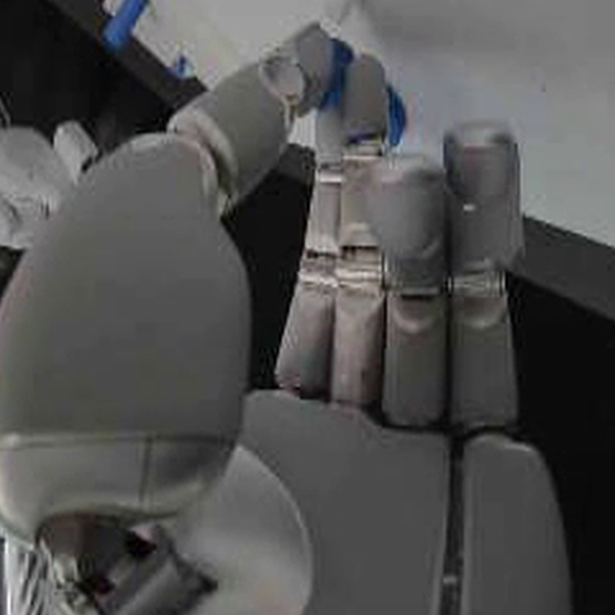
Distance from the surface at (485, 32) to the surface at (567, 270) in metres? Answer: 0.187 meters
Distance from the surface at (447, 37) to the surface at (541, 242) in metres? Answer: 0.156 meters
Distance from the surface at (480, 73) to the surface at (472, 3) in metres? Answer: 0.030 meters
